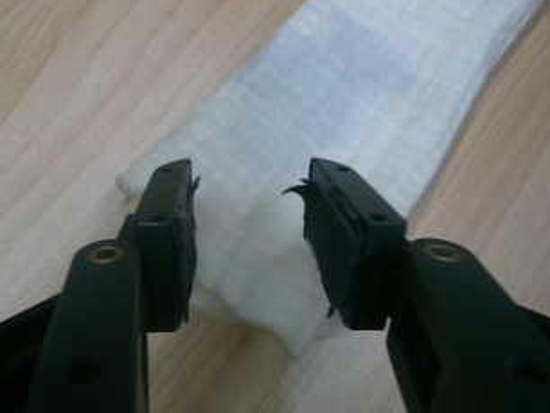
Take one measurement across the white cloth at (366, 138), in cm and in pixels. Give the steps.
Physical span ≈ 8.3 cm
Opposite edges: (256, 55), (427, 184)
Span in the image = √((427 - 256)² + (184 - 55)²) = 214 px
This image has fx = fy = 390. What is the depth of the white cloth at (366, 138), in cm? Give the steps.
Depth = focal length · physical span / span in the image = 390 · 8.3 / 214 = 15.1 cm
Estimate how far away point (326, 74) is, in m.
0.16
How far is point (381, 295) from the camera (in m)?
0.08
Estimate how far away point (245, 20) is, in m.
0.16
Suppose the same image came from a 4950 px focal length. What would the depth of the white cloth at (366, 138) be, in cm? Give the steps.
Depth = focal length · physical span / span in the image = 4950 · 8.3 / 214 = 192.0 cm
